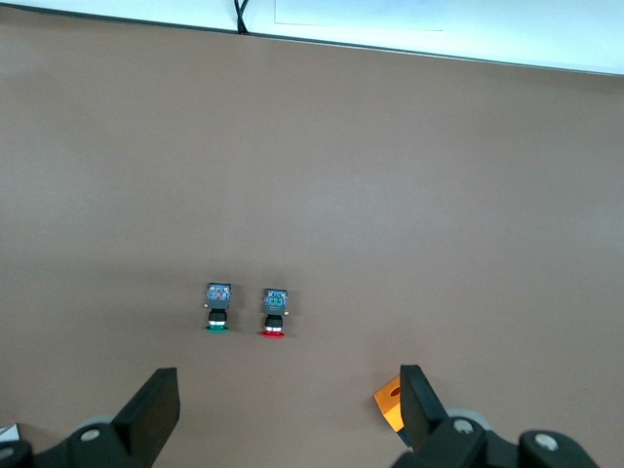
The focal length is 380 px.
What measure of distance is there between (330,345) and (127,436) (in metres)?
0.549

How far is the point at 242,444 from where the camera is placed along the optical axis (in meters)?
0.634

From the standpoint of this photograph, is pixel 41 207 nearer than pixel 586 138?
Yes

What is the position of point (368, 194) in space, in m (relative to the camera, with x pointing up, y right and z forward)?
(0.069, 0.091, 0.640)

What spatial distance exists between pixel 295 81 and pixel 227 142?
15.4cm

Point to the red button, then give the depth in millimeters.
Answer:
(273, 312), 606 millimeters

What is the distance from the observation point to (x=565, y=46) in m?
0.634

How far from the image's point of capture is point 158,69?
2.043ft

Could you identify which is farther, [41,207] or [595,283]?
[595,283]

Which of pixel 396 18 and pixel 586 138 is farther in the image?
pixel 586 138

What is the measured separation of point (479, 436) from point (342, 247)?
54.1 cm

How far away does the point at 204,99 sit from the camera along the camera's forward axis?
626 millimetres

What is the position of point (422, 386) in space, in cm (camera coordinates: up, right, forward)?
(-5.1, 3.7, 12.8)

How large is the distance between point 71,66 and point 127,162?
18.1 centimetres

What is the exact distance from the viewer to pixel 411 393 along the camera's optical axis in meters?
0.130

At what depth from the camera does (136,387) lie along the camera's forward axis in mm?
625

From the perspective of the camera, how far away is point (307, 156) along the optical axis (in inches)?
25.00

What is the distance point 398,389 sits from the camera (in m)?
0.609
